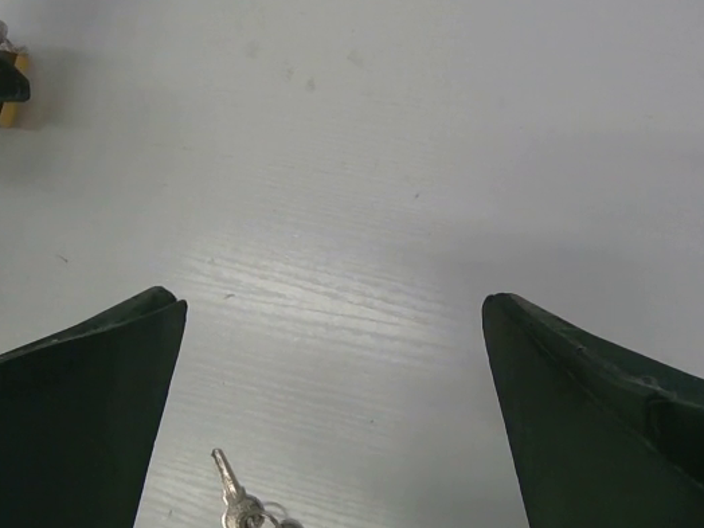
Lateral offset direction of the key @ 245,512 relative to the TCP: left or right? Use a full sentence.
With the gripper as reference, the key @ 245,512 sits to the left.

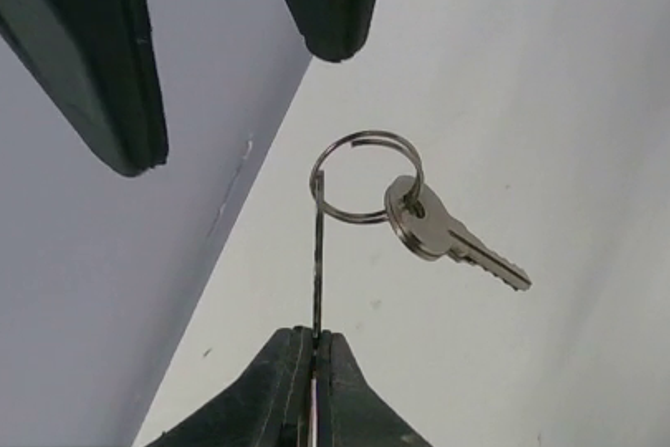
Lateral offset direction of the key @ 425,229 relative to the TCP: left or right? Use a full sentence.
With the gripper as reference, the key @ 425,229 sits to the right.

